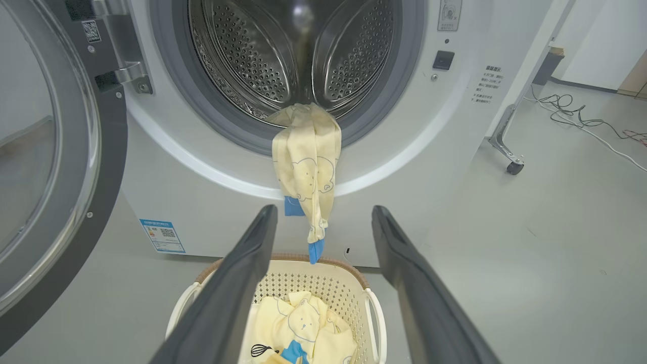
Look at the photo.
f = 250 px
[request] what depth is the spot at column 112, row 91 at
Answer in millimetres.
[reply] 281 mm
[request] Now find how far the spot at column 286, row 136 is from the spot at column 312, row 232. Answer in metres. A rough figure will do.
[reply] 0.16 m
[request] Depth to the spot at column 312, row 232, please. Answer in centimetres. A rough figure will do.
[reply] 40 cm
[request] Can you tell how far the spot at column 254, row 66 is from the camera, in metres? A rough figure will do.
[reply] 0.42 m
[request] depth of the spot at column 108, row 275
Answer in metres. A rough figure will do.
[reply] 0.53 m
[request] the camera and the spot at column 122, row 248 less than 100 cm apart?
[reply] yep
